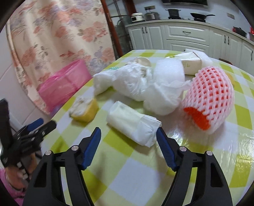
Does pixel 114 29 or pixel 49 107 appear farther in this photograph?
pixel 114 29

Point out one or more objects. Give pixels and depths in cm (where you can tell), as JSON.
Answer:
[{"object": "crumpled white plastic bag", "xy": [136, 82], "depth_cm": 17.0}, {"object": "white carton", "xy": [189, 63], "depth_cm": 18.1}, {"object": "folded white paper packet", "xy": [133, 123], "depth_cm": 13.5}, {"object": "yellow sponge", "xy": [84, 109], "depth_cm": 18.7}, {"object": "pink foam fruit net", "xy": [209, 98]}, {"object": "counter", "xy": [143, 179], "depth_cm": 9.9}]

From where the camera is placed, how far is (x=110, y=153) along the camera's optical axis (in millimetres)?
138

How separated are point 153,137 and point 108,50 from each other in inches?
28.33

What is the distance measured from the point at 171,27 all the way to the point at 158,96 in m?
1.662

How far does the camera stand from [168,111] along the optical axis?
0.133 m

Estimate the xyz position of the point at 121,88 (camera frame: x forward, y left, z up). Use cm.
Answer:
(18.9, 1.3, 3.2)

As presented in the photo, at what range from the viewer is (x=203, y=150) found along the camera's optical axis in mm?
97

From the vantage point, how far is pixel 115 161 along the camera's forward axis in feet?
0.417

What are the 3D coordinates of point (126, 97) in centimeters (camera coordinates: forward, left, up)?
(21.8, 0.3, 1.6)

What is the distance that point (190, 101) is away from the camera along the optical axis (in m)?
0.111

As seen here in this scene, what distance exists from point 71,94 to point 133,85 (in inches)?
9.78

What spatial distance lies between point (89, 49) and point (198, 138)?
68.5 centimetres

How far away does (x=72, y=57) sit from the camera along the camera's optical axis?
0.463m

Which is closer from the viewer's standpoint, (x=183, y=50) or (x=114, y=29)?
(x=183, y=50)

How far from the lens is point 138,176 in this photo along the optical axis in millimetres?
104

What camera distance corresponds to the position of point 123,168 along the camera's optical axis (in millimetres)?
117

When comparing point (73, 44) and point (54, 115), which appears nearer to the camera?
point (54, 115)
